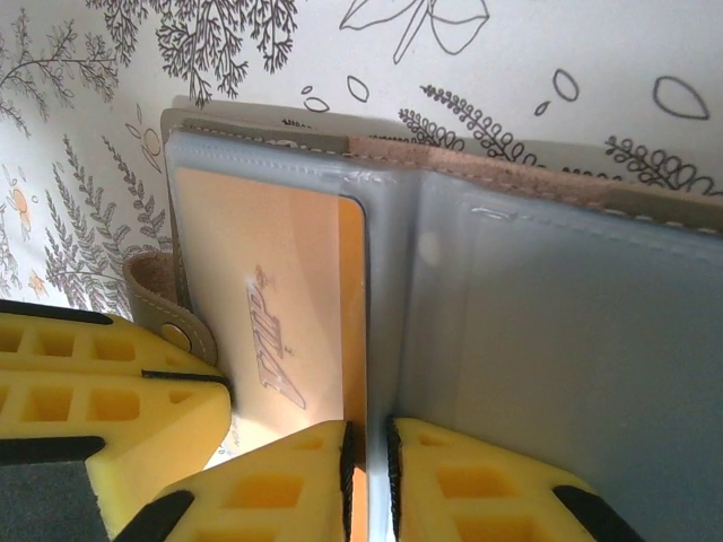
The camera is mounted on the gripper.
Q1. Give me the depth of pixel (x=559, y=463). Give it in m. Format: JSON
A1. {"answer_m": 0.069}

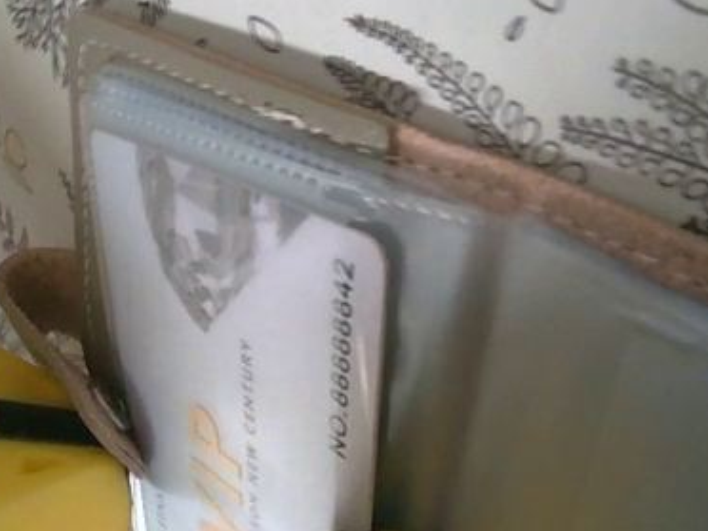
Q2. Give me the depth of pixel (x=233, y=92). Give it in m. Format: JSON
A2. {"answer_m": 0.086}

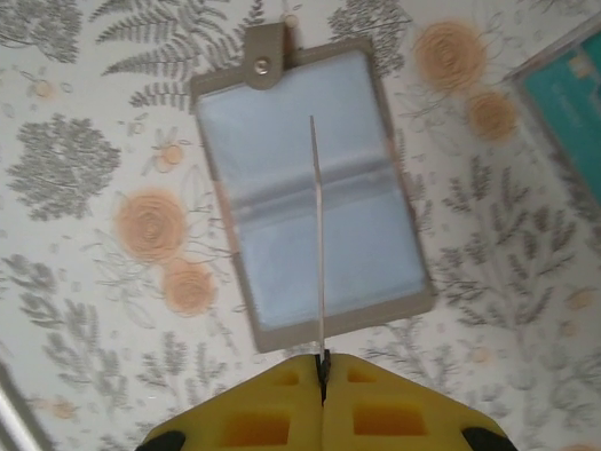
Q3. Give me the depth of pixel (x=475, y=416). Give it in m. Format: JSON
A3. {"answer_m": 0.066}

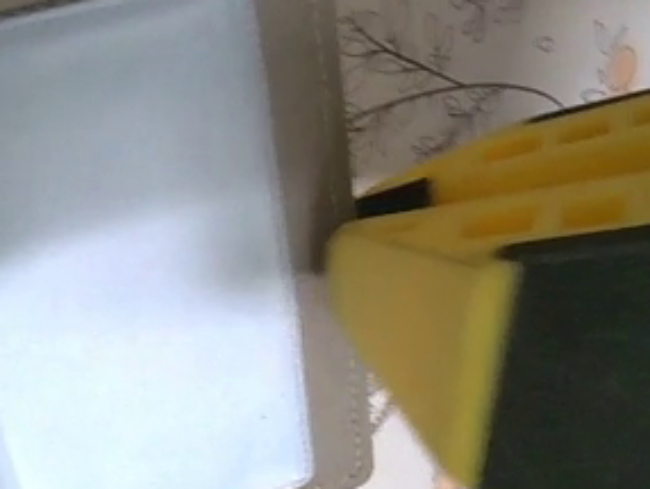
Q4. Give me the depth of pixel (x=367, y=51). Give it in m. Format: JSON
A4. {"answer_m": 0.179}

